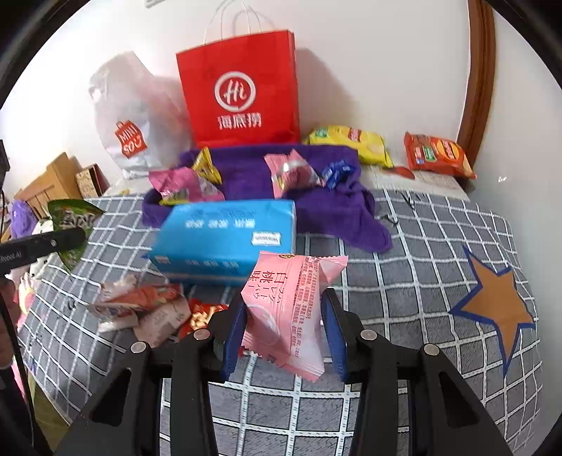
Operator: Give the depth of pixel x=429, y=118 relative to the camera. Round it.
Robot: 40 centimeters
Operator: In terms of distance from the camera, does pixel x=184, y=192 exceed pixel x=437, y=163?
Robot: nope
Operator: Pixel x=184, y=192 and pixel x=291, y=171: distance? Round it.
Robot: 16 centimeters
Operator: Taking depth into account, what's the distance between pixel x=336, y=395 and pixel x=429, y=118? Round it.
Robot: 61 centimeters
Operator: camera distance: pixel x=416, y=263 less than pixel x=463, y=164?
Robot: yep
